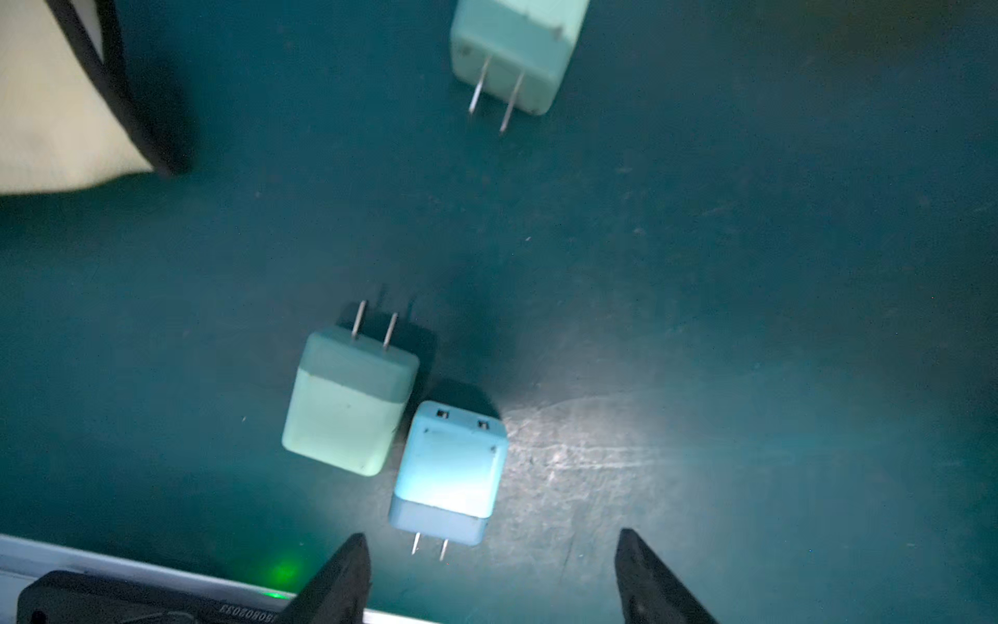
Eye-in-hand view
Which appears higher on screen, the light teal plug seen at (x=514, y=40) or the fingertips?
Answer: the light teal plug seen at (x=514, y=40)
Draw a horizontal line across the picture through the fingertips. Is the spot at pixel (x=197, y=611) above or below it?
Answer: below
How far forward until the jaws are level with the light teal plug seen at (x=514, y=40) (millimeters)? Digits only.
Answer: 84
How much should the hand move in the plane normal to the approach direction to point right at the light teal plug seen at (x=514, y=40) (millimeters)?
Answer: right by 7 and up by 116
